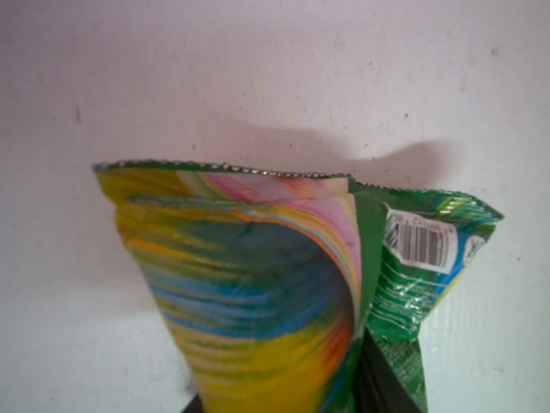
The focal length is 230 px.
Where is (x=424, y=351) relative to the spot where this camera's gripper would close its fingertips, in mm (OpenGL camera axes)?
(73, -24, -24)

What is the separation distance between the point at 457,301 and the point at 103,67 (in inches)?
7.25

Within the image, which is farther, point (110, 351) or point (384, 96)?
point (110, 351)

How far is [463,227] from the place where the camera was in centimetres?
8.0

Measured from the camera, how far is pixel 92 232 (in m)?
0.100

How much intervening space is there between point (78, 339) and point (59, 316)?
0.012m

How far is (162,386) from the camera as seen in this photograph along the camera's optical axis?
11.6 centimetres

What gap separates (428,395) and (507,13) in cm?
18.0

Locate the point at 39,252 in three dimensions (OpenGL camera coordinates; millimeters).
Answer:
(-92, -17, -101)

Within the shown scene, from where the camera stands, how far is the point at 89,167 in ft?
0.311

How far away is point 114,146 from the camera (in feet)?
0.306

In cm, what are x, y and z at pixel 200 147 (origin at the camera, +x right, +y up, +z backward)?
(-2.9, 2.2, -9.3)

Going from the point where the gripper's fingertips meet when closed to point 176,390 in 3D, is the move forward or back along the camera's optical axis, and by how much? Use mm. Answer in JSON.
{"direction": "forward", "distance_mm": 23}

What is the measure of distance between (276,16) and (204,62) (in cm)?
3.1

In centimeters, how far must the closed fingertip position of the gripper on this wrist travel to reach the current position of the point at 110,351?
8.3

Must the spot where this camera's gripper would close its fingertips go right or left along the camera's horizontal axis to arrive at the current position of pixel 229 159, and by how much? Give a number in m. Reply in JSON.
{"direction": "left", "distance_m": 0.026}

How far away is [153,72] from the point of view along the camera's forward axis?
8.8 centimetres

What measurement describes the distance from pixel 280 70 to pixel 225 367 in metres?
0.090

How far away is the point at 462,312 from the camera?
11.5 centimetres

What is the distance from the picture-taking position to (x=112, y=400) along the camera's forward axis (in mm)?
116

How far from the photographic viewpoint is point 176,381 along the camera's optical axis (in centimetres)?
11.6

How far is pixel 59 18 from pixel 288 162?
9.0 cm

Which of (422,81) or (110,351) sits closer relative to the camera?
(422,81)

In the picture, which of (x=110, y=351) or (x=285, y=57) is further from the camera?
(x=110, y=351)

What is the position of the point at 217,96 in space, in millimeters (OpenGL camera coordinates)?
(-21, 39, -89)
